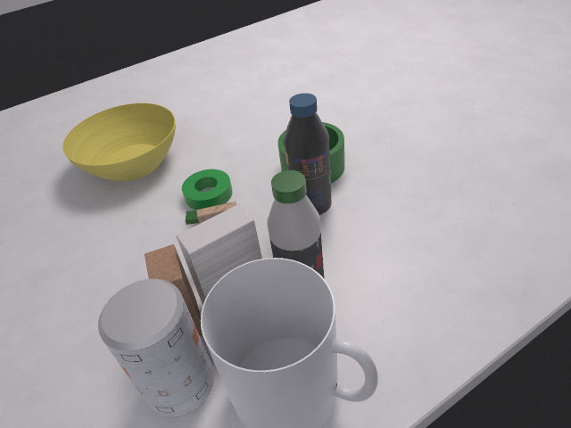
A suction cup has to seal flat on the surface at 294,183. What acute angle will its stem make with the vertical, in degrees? around 0°
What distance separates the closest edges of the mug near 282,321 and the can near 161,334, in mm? around 17 millimetres
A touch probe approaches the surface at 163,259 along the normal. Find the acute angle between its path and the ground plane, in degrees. around 90°
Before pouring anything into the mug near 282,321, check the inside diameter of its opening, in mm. around 97 millimetres
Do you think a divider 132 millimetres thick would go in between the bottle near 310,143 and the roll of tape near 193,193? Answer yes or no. no
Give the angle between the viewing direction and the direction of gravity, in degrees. around 47°
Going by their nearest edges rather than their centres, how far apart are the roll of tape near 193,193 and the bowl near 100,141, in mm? around 54 millimetres
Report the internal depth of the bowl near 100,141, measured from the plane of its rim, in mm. around 55 millimetres
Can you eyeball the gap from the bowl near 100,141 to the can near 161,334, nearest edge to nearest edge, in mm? around 277 millimetres
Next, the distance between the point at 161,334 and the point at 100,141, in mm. around 485 millimetres
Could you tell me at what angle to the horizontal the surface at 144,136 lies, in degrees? around 48°
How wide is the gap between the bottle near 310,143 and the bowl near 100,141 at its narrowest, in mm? around 193 millimetres
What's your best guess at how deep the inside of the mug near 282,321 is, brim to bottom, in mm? around 118 millimetres
